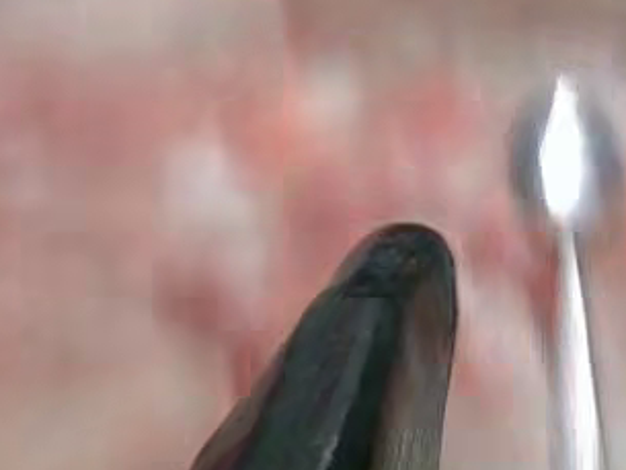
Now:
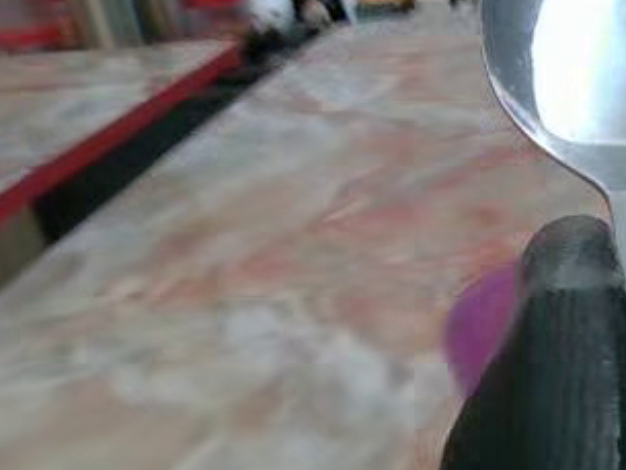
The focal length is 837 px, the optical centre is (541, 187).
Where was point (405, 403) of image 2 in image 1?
out of view
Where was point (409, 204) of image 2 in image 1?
out of view
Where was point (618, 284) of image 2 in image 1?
on the gripper
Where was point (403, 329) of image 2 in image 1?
out of view
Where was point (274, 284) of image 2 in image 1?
out of view
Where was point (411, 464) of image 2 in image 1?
out of view
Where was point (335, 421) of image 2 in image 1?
out of view
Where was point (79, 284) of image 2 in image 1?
out of view
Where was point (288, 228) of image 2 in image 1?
out of view
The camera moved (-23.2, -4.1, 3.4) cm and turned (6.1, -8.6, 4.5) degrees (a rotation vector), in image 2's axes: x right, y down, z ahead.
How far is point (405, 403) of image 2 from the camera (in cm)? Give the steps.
Match in image 1: out of view, so can't triangulate
Depth by eye ≈ 31.6 cm
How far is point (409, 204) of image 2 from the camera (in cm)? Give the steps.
Match in image 1: out of view, so can't triangulate
Depth by eye ≈ 48.2 cm
